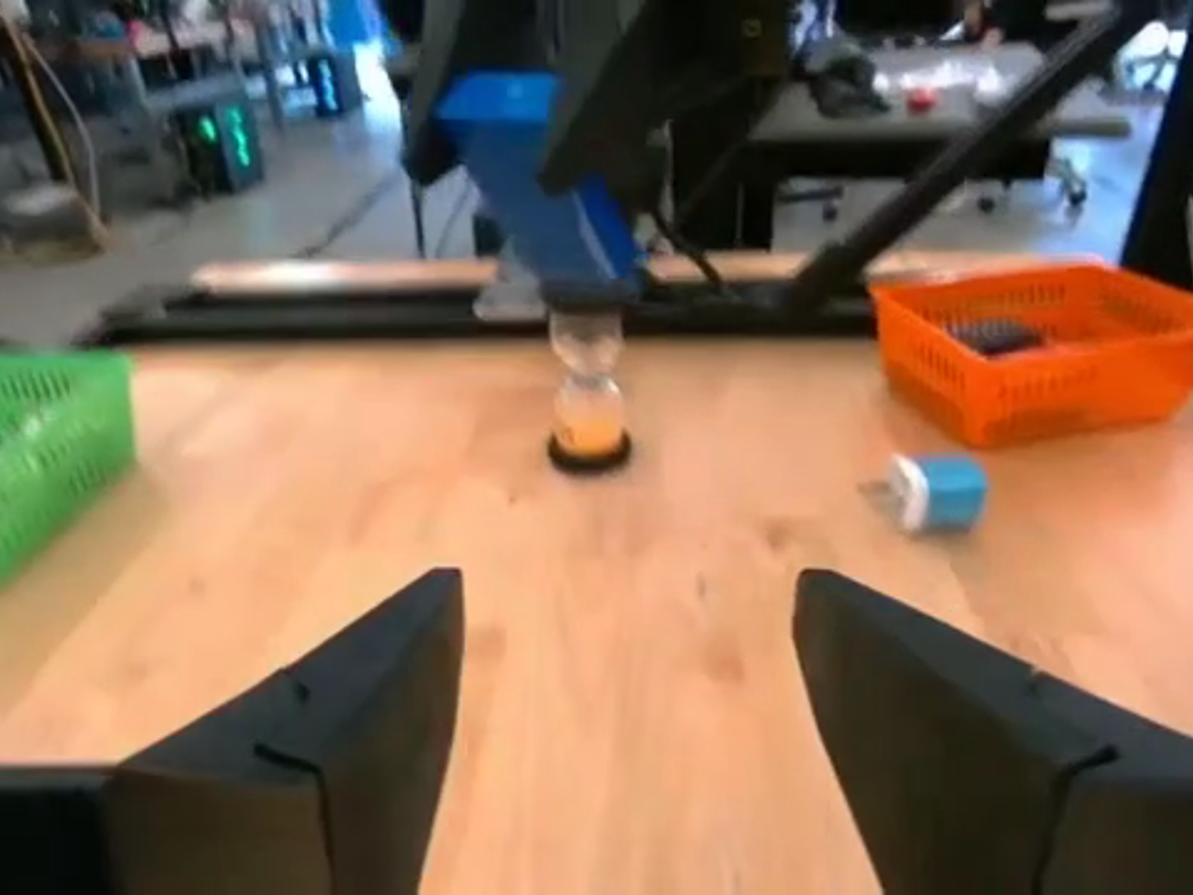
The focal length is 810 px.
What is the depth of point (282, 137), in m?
5.144
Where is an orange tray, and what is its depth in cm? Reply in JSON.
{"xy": [1124, 389], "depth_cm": 40.5}
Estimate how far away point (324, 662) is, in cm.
7.7
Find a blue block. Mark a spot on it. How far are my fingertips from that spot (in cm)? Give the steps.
Where the fingertips would meet: at (627, 597), depth ~ 11.0 cm
Blue block: at (577, 249), depth ~ 21.4 cm
Forward = object depth - fingertip depth = 21.4 - 11.0 = 10.4 cm
Right of the fingertips ~ -0.4 cm
Down from the fingertips ~ -7.4 cm
Total distance = sqrt(forward**2 + right**2 + down**2) = sqrt(10.4**2 + (-0.4)**2 + (-7.4)**2) = 12.8 cm
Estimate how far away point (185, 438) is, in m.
0.479
